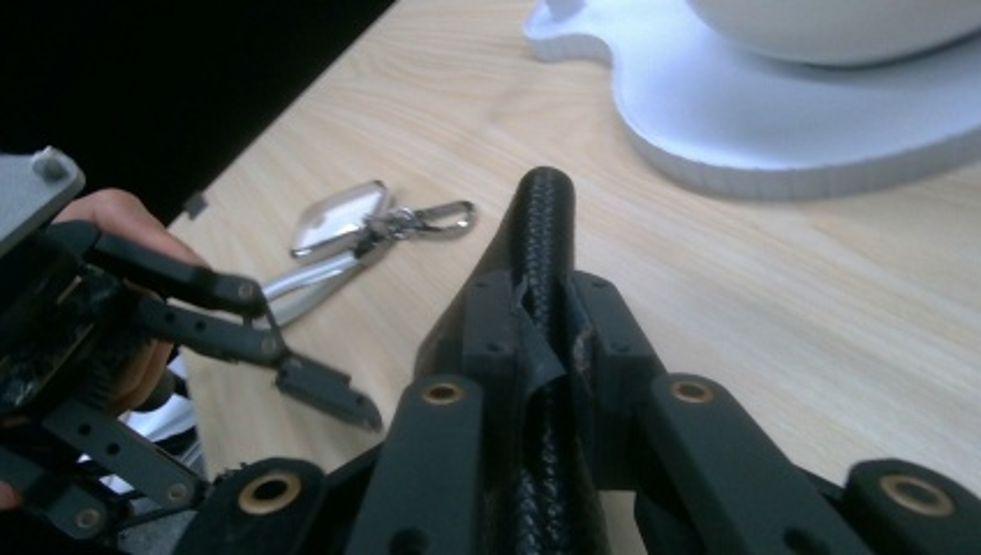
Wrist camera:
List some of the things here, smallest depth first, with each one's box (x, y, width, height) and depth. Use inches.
white cutting board: [525, 0, 456, 199]; 7.6 in
silver keychain: [264, 180, 213, 146]; 11.3 in

